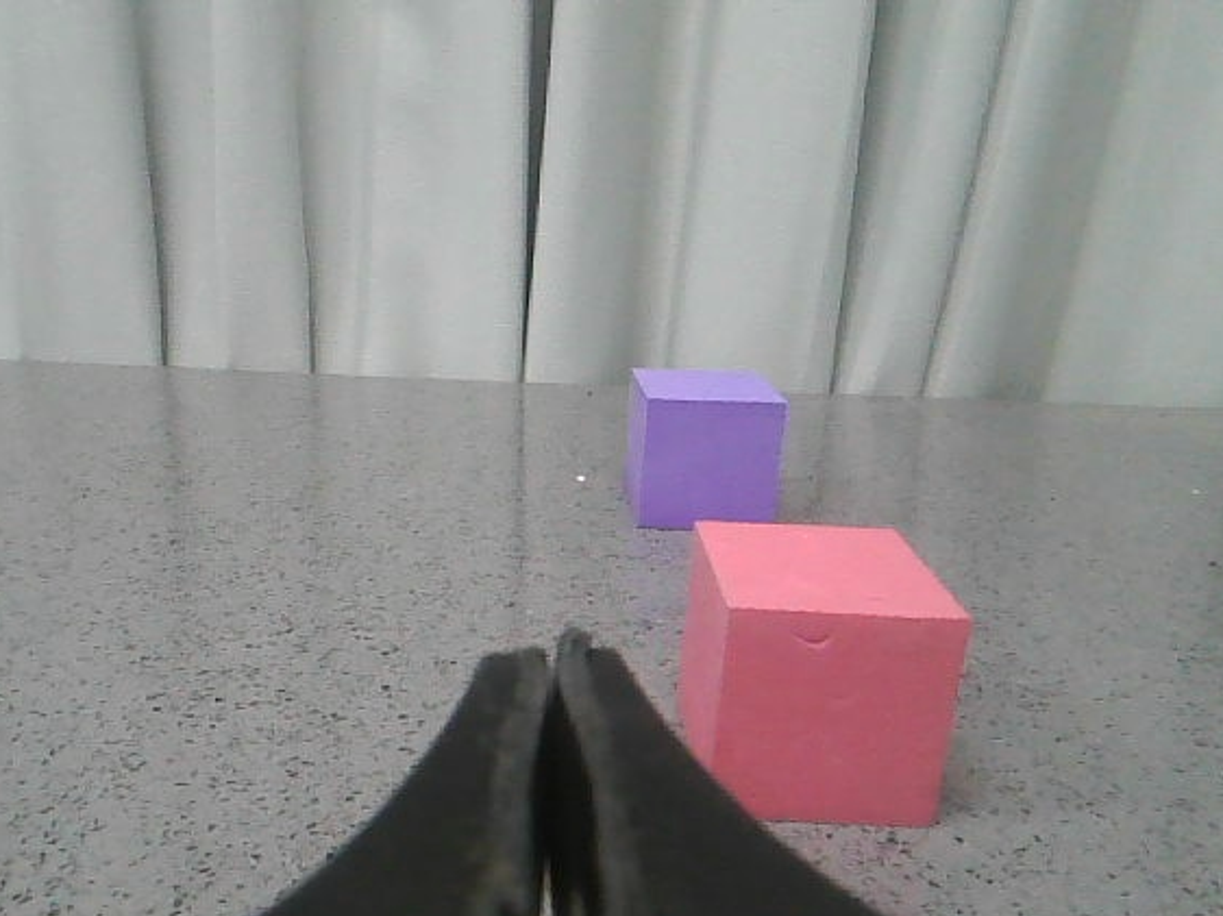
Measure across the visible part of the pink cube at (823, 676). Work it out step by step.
Actual size ≈ 8.1 cm
Edges: (813, 820), (834, 527)
Apparent size = √((834 − 813)² + (820 − 527)²) = 294 px
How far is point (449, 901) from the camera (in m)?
0.070
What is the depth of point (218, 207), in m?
0.696
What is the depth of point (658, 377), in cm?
49.6
